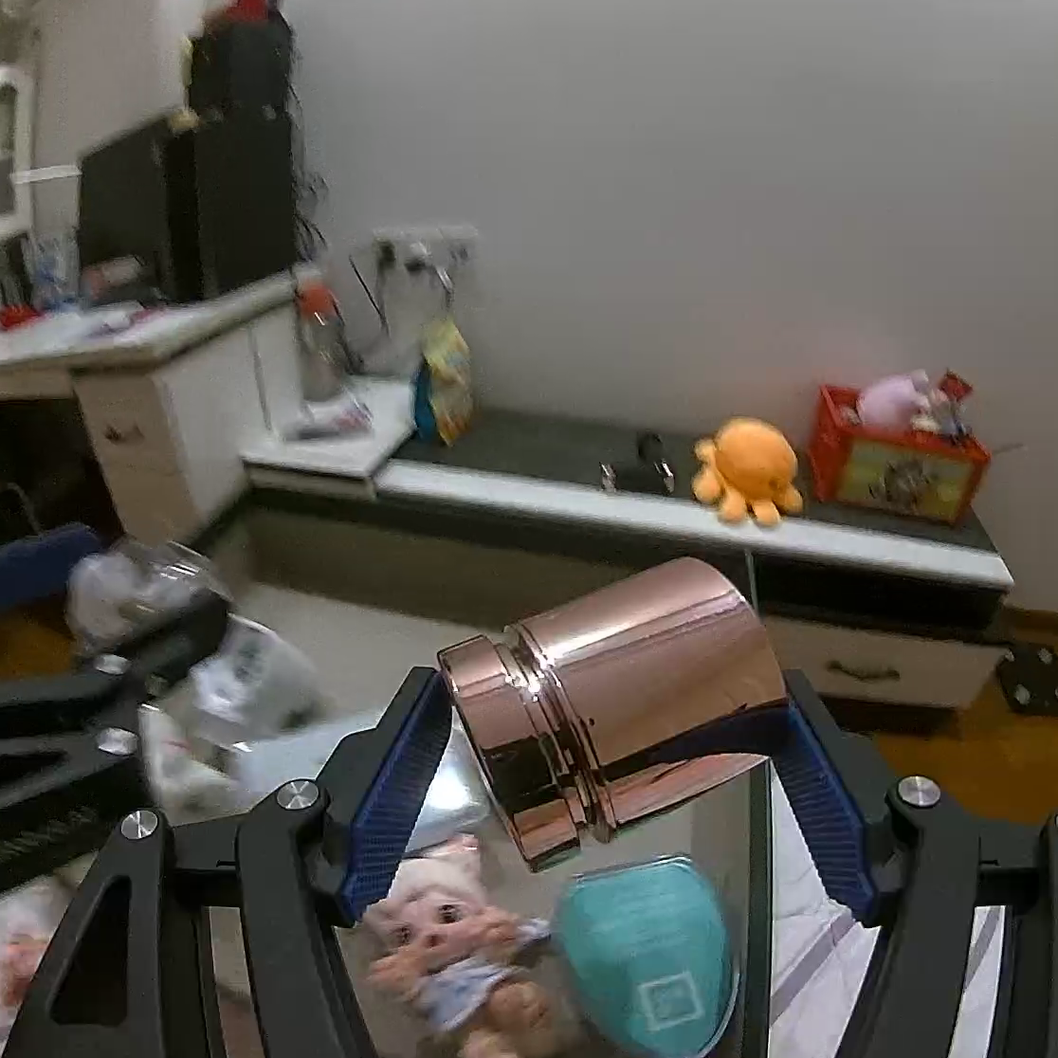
[request] where is the orange plush at [748, 470] relative to the rose-gold metal cup at [615, 698] in camera left/right, up/down, forward/back terms? Answer in cm. Roughly is fine. Positive means right and up and forward. Answer in JSON.
[reply] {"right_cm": 23, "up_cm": 12, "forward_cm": 83}
[request] Is the teal pouch on the right-hand or left-hand side of the small doll in this picture? Answer in JSON.
[reply] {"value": "right"}
[request] Does the width of the orange plush exceed 30 centimetres? Answer in JSON.
[reply] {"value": false}
[request] quick depth q: does the small doll need to go farther from the cam or closer to the cam to get to the orange plush? Answer in JSON.
[reply] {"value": "farther"}
[request] When the small doll is moved to the orange plush, is the motion up or down in the image? Answer in JSON.
[reply] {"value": "up"}
[request] Is the teal pouch positioned nearer to the camera than the rose-gold metal cup, or farther away from it? Answer with closer or farther. Answer in JSON.
[reply] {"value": "farther"}
